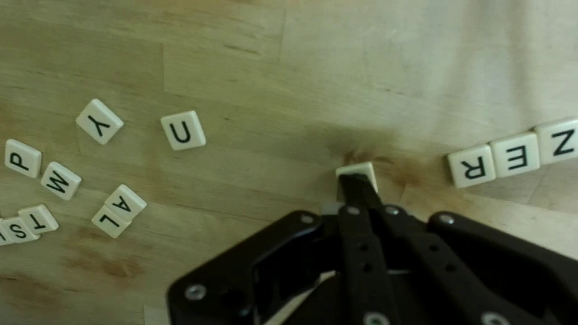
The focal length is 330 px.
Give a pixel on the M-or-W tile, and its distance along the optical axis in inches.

61,181, 7.7 inches

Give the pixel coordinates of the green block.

green block not visible

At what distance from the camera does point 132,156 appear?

about 7.4 inches

